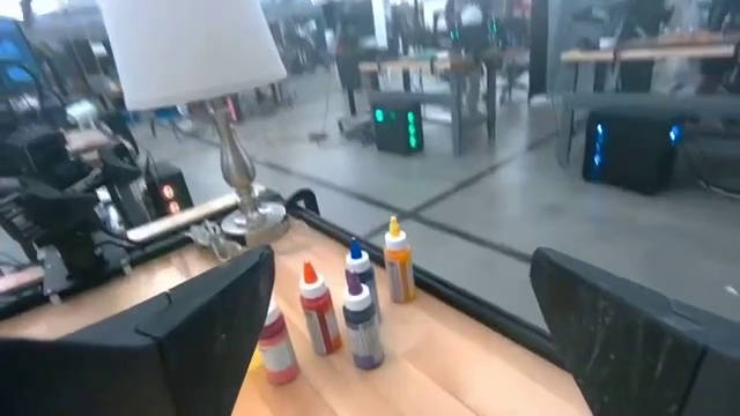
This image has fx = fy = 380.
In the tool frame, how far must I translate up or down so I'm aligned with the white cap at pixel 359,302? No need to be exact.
7 inches down
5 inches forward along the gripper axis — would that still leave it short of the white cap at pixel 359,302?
Yes
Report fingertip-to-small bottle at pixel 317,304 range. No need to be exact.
13 inches
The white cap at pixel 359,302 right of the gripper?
No
